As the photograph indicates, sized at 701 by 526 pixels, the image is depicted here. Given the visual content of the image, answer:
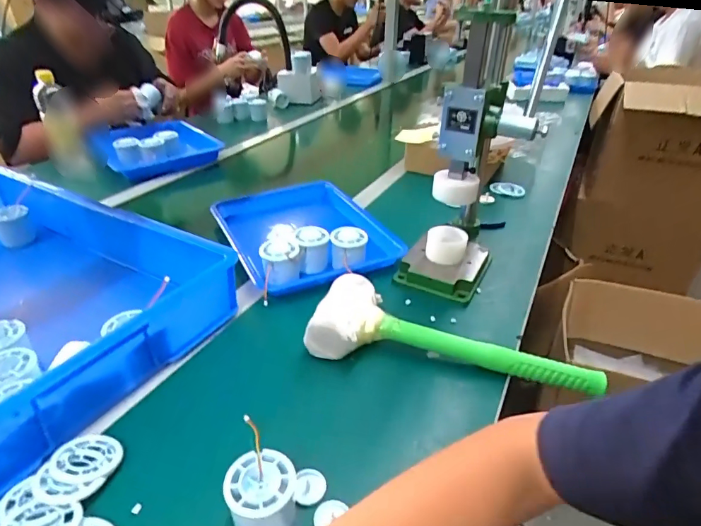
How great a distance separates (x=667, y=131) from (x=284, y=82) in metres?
1.24

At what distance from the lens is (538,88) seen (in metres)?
0.55

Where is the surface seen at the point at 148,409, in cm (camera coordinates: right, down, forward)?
(-21.3, 15.4, 46.8)

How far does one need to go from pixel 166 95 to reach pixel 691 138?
5.113ft

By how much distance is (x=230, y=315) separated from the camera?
1.981 feet

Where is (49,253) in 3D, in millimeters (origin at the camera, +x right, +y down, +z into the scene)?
(-530, -17, 781)

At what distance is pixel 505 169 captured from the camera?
103.5 centimetres

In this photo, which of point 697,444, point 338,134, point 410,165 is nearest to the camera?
point 697,444

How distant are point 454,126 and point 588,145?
1.23 m

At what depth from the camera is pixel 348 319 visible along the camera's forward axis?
1.762 ft

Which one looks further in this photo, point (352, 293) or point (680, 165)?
point (680, 165)

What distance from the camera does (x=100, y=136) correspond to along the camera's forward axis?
3.728 feet

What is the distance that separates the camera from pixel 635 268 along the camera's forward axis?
161.4 cm

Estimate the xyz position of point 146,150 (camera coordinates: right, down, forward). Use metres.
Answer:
(-0.465, -0.256, 1.014)

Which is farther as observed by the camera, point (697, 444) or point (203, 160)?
point (203, 160)

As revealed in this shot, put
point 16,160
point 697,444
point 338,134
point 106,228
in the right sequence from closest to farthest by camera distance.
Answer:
point 697,444, point 106,228, point 16,160, point 338,134

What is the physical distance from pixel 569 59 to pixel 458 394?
6.397ft

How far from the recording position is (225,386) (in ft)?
1.67

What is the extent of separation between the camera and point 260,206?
884 millimetres

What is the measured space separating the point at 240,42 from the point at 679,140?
1.60 metres

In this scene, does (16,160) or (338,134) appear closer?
(16,160)

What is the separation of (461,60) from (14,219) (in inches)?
96.85

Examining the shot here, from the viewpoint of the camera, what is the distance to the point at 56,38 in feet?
3.87
